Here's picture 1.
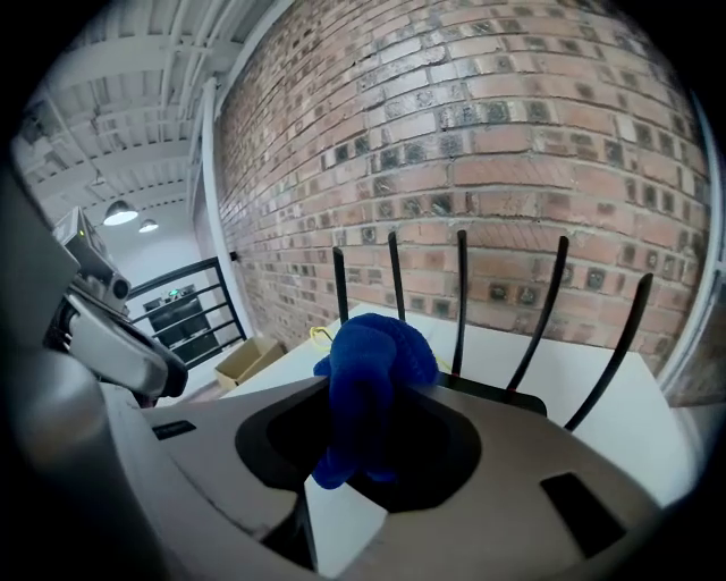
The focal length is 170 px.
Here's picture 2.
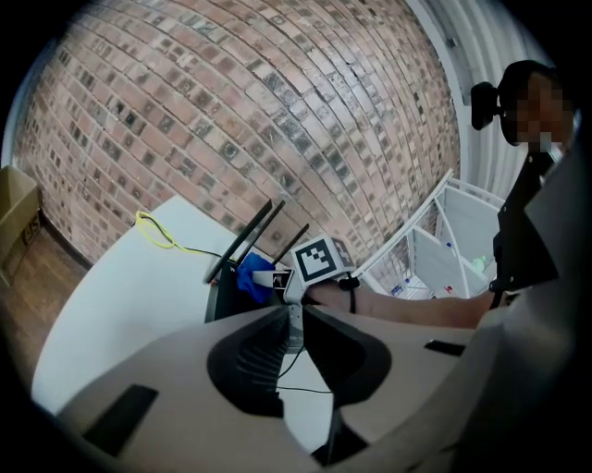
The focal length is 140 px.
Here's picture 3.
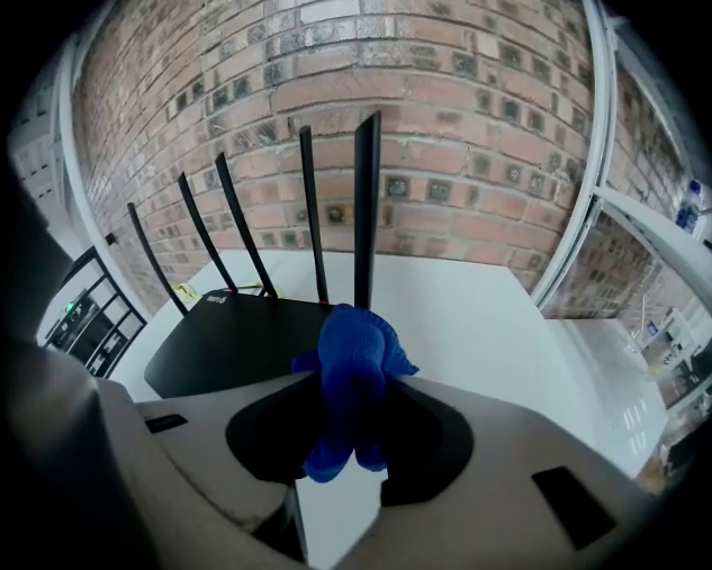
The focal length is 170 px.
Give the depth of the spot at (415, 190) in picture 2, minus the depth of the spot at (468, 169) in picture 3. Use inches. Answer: 17.6 in
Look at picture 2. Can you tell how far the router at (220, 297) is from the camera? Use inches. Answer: About 8.5 in
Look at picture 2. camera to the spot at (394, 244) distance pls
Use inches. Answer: About 30.2 in
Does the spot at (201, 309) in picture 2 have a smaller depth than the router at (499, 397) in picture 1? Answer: No
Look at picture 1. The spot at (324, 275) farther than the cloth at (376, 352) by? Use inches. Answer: About 22.2 in
